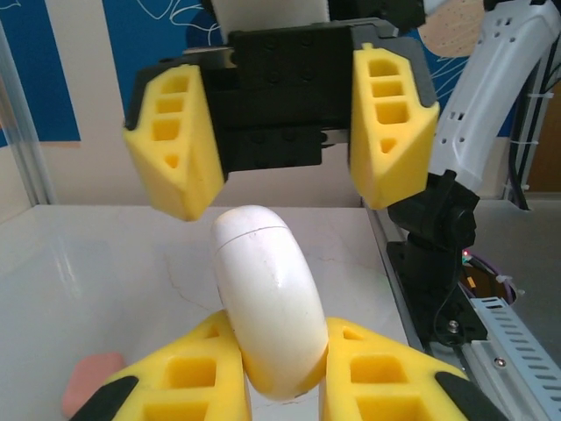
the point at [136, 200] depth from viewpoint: 786 millimeters
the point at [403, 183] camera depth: 114 millimeters
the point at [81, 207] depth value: 728 millimeters
